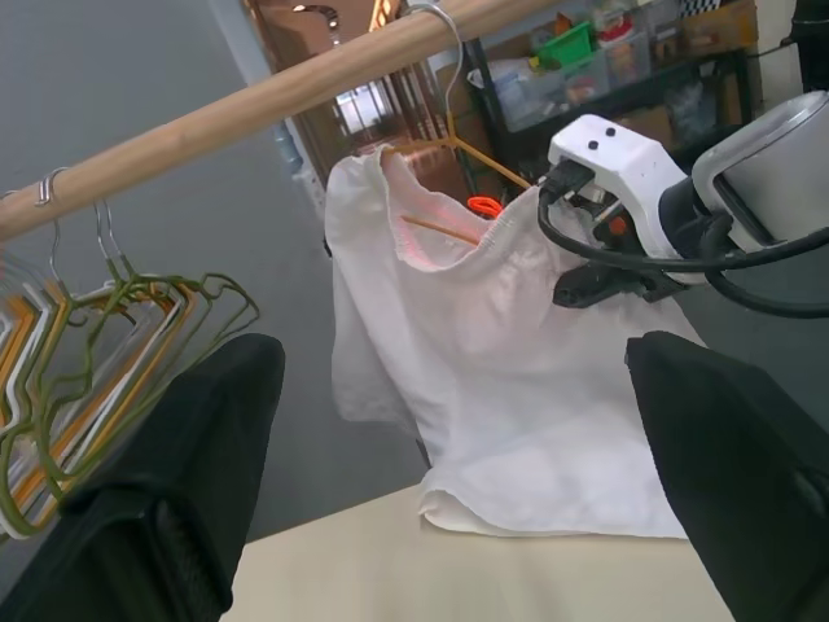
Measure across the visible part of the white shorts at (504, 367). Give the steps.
True size ≈ 22.9 cm
Edges: (488, 532), (522, 193)
Apparent size = sqrt((522 - 488)^2 + (532 - 193)^2) = 341 px
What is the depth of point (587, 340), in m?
0.369
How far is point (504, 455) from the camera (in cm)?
39.7
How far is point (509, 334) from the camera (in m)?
0.390
